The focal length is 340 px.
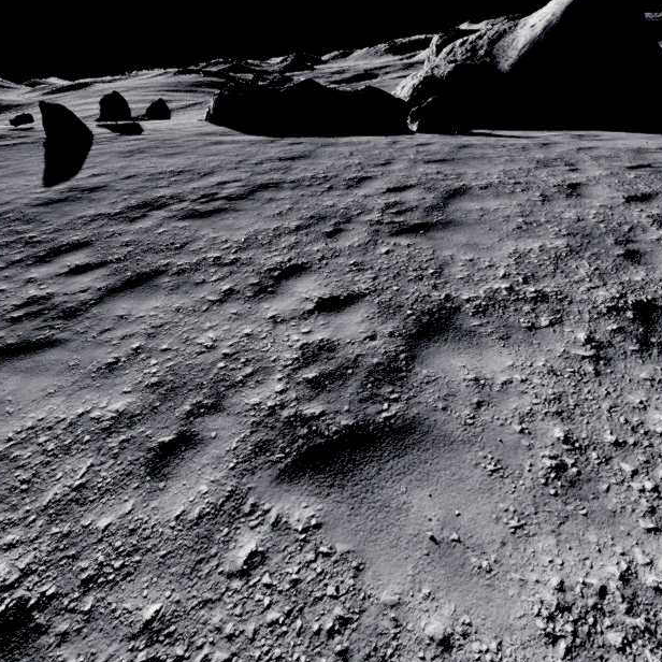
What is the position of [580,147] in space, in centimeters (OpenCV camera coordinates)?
(654, -480, 901)

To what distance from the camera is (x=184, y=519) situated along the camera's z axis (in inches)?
92.2

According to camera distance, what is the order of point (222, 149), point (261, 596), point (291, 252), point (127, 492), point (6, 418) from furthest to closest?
1. point (222, 149)
2. point (291, 252)
3. point (6, 418)
4. point (127, 492)
5. point (261, 596)

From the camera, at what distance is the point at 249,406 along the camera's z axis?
120 inches

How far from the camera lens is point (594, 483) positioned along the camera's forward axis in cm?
231

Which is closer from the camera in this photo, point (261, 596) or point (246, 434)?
point (261, 596)

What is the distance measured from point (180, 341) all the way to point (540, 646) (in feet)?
12.2

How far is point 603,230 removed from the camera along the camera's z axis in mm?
5088

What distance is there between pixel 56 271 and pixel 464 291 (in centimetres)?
602

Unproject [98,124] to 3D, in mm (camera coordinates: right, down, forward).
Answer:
(-12681, -11265, 18734)

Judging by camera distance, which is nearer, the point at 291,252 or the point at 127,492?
the point at 127,492

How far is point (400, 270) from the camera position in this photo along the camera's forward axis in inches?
182

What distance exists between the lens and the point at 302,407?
9.80ft

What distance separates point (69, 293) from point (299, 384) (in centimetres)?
385

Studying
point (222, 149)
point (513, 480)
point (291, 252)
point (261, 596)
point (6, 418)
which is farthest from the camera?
point (222, 149)

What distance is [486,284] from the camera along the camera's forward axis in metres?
4.23

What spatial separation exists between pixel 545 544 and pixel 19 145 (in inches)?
760

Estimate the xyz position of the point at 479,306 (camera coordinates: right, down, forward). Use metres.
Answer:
(1.69, -0.27, 3.90)

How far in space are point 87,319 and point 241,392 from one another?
2558mm

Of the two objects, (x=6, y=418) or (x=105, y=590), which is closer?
(x=105, y=590)

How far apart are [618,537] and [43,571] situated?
11.6 feet

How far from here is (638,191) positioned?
6.10 m

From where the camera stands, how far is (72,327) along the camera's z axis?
4175 mm
